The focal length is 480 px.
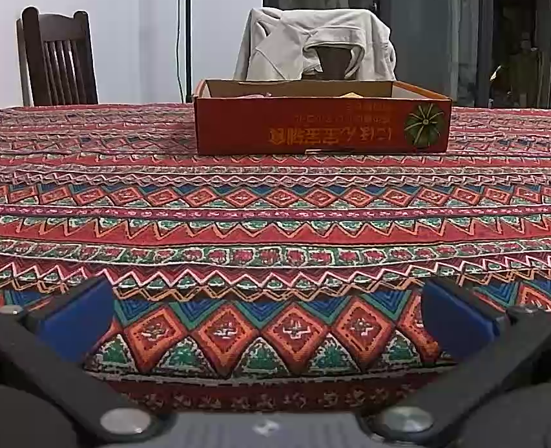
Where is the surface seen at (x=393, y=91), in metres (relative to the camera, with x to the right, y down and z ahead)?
(0.199, -0.220, 0.775)

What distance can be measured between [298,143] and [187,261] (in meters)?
0.30

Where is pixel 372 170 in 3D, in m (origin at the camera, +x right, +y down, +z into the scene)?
(0.107, -0.058, 0.525)

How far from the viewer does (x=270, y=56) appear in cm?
152.4

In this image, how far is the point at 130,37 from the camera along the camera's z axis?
1913mm

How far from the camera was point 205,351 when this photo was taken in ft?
0.77

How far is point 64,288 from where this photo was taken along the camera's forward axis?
0.28m

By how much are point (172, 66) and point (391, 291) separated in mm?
2085

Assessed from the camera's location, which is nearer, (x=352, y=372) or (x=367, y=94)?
(x=352, y=372)

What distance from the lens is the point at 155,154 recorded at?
57.0 cm

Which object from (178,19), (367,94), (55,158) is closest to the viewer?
(55,158)

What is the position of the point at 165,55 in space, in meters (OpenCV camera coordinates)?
(-0.517, -0.782, 2.122)

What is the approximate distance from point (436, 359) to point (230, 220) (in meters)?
0.21

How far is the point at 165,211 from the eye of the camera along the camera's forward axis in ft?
1.31

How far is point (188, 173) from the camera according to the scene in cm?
50.3

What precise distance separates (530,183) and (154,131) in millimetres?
523

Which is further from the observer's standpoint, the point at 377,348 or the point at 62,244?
the point at 62,244

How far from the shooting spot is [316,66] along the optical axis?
1.54 meters

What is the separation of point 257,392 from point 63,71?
121.8 cm

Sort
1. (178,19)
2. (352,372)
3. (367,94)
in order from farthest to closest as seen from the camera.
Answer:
(178,19)
(367,94)
(352,372)

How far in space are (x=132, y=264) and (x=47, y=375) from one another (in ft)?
0.81

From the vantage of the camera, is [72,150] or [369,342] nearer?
[369,342]

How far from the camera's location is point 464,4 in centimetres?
253.9
